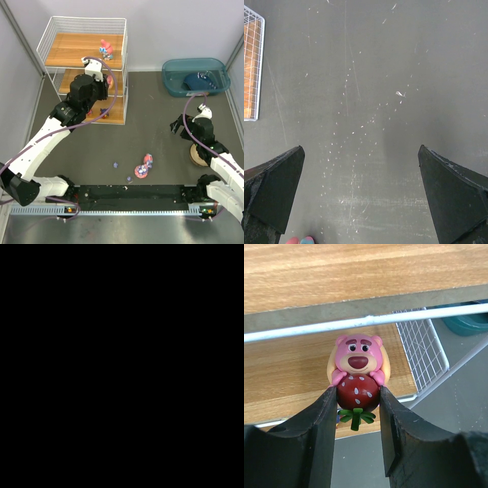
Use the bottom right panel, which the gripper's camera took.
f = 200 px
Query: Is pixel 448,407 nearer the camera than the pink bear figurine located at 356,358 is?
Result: nope
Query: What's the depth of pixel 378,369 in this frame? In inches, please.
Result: 6.2 inches from the camera.
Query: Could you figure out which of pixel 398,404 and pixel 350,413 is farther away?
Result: Pixel 350,413 is deeper.
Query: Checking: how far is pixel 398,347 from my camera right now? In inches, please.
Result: Estimated at 9.7 inches.
